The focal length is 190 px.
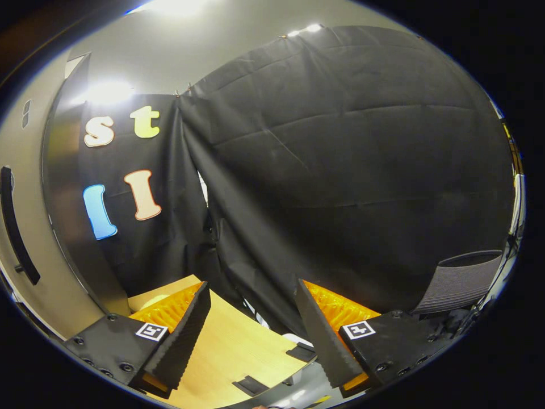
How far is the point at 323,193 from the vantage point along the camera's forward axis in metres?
0.581

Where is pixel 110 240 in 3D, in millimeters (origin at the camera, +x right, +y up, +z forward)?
(-809, -205, 623)

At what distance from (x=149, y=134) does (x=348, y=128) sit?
1.078 meters

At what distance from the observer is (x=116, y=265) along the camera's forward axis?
62.2 centimetres

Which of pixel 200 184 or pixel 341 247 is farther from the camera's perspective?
pixel 200 184

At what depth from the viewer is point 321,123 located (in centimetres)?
52.0

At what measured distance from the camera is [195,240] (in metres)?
1.002

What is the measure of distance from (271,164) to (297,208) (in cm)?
21.2

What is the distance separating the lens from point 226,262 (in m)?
0.964

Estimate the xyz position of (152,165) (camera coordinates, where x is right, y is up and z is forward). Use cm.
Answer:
(-70.3, 27.0, 87.7)

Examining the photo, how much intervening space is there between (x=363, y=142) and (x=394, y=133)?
0.355 feet

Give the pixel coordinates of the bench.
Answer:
(229, 353)

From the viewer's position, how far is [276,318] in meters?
0.841

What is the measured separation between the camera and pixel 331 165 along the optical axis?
0.542 metres

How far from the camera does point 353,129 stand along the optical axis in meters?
0.467

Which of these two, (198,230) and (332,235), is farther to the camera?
(198,230)

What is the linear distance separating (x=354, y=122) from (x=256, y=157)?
0.406 metres

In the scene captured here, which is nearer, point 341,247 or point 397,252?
point 397,252
